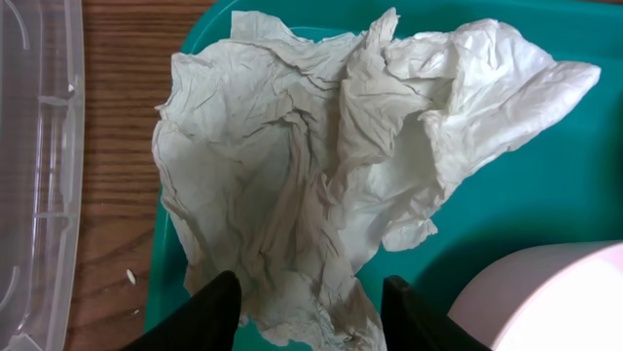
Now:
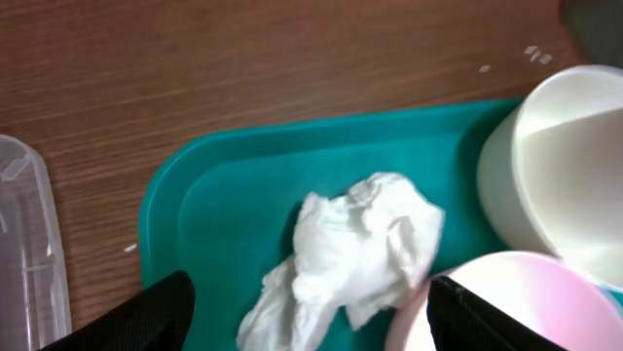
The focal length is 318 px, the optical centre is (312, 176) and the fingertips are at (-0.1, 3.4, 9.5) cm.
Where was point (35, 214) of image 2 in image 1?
[61, 37]
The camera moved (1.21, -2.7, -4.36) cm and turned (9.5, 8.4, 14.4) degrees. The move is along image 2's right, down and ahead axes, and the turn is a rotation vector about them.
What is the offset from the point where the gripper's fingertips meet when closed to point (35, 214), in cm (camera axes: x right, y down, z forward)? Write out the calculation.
In image 1: (61, 37)
Lens distortion: small
With the camera's turn undone = (61, 37) rotated by (-9.5, -8.4, -14.4) degrees = (-35, 158)
Shift in x = -35 − 35 = -70 px
Pixels from centre = -35 − 312 = -347 px
Depth = (focal length × move right − pixels from centre × move ahead) ÷ shift = (318 × 1.21 − (-347) × (-4.36)) ÷ (-70) = (384.78 − 1512.92) ÷ (-70) = -1128.14 ÷ (-70) = 16.1 cm
Right of the camera ≈ -14.3 cm
Down from the camera ≈ 1.9 cm
From the fingertips = (right, down, depth) − fingertips = (-14.3, 1.9, 16.1) − (-0.1, 3.4, 9.5) = (-14.2, -1.5, 6.6) cm
Between the fingers? no
